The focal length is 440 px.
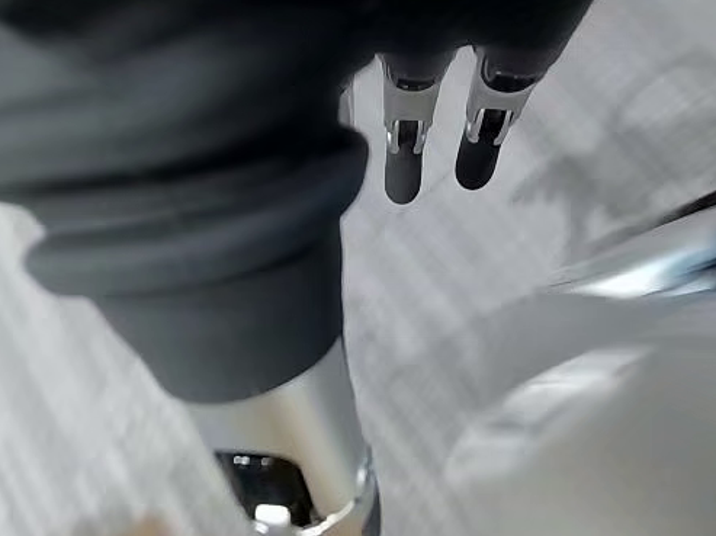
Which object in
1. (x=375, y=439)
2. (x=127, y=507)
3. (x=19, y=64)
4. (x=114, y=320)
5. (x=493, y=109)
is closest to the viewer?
(x=19, y=64)

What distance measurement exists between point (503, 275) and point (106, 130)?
501mm

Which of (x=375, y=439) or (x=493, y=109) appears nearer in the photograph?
(x=493, y=109)

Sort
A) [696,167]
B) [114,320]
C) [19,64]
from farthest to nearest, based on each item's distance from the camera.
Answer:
[696,167]
[114,320]
[19,64]

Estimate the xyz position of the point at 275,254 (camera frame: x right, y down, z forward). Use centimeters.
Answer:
(-1.2, -0.2, 6.5)

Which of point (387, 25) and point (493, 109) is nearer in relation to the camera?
point (387, 25)

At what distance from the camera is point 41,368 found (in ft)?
2.758

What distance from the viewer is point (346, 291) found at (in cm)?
59.2

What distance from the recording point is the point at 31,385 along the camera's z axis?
85.2 centimetres

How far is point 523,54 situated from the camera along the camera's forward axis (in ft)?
0.270

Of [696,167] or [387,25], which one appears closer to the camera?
[387,25]

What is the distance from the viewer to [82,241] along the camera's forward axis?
0.206 ft

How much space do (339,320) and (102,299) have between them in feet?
0.131

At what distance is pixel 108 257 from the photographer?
0.206 ft

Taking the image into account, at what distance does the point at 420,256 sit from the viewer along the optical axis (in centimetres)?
55.3

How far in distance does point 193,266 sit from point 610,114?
21.10 inches

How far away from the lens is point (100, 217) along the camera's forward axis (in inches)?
2.40

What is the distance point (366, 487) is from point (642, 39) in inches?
21.73

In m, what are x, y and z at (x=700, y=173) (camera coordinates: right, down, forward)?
(0.352, -0.097, 0.441)

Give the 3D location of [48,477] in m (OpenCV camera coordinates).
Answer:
(-0.569, 0.385, 0.834)

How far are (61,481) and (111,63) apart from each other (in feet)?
3.317

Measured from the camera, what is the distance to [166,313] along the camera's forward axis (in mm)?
69

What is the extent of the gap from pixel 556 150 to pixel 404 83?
42.5cm
